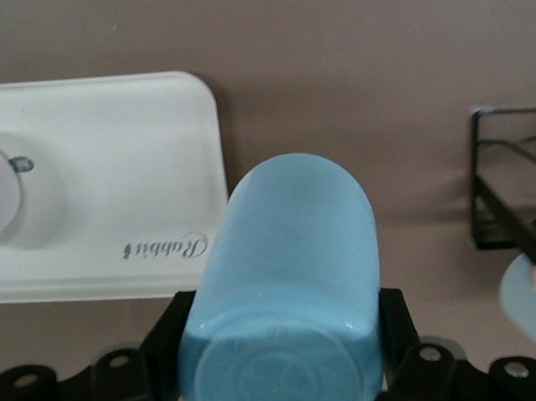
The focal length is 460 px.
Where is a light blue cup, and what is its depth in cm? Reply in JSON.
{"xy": [282, 338], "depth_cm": 11.5}
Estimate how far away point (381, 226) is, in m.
0.433
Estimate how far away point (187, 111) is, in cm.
41.1
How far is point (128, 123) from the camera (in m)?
0.416
